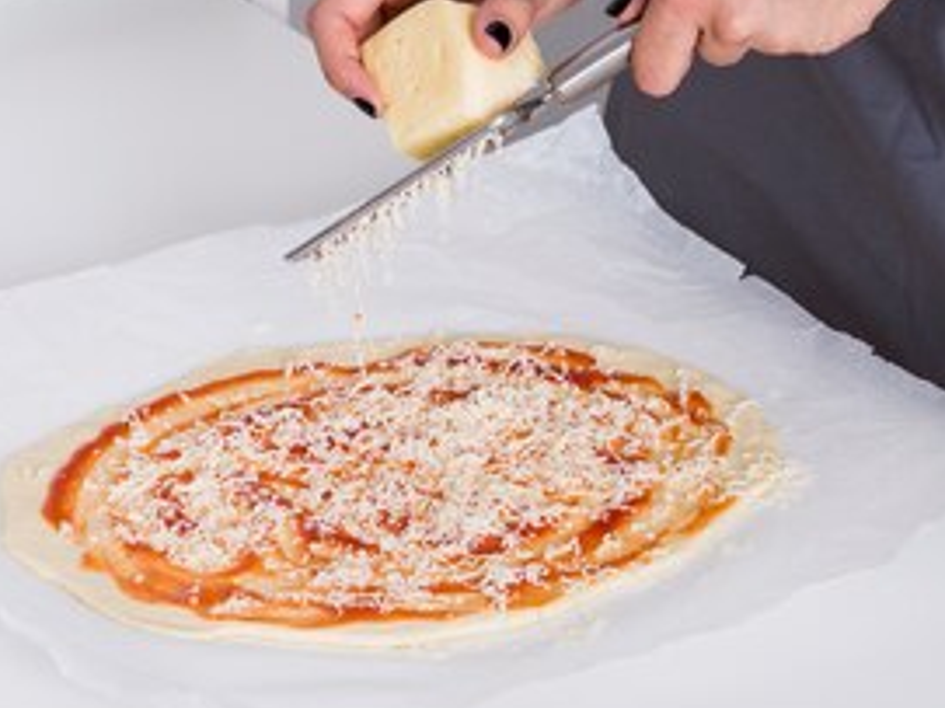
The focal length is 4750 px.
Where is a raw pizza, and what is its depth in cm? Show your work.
Location: (385, 490)
Opposite edges: (8, 524), (775, 448)
Apparent size = √((775 − 8)² + (524 − 448)²) = 771 px
Actual size ≈ 29.6 cm
Depth = focal length × actual size ÷ apparent size = 4750 × 29.6 ÷ 771 = 182.4 cm
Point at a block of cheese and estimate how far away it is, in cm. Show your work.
Location: (441, 74)
Opposite edges: (371, 78), (545, 71)
Apparent size = √((545 − 371)² + (78 − 71)²) = 174 px
Actual size ≈ 6.8 cm
Depth = focal length × actual size ÷ apparent size = 4750 × 6.8 ÷ 174 = 185.6 cm
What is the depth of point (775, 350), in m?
1.921
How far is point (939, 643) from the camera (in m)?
1.726
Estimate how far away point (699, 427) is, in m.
1.859
